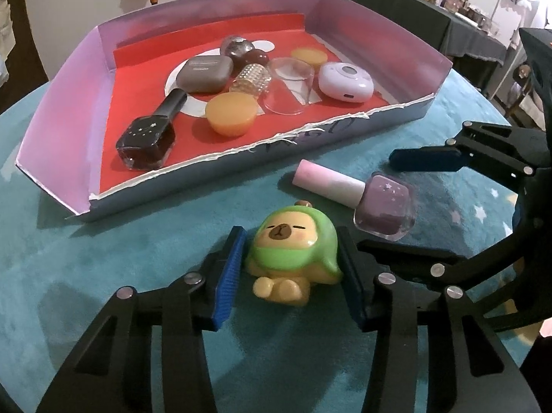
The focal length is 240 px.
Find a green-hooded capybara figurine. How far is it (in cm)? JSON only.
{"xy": [294, 254], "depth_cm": 9.0}
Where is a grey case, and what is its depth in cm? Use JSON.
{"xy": [204, 74], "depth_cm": 18.3}
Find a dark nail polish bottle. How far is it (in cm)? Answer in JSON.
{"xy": [152, 135], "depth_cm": 12.8}
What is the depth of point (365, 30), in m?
0.24
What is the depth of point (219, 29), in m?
0.24
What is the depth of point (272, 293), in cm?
8.7
